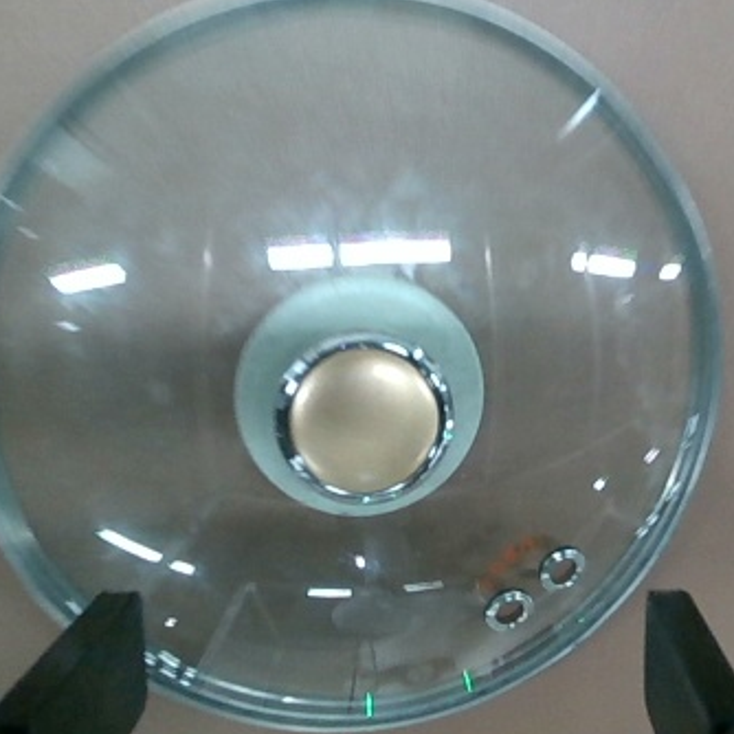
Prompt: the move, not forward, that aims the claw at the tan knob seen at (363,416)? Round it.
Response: 0 in to the left / 1 in up

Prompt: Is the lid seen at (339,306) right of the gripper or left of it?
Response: Left

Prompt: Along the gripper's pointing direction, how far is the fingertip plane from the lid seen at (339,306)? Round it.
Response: 3 in

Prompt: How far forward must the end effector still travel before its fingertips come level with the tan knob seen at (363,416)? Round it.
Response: 2 in

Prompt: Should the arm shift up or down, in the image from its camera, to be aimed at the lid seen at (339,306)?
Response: Up

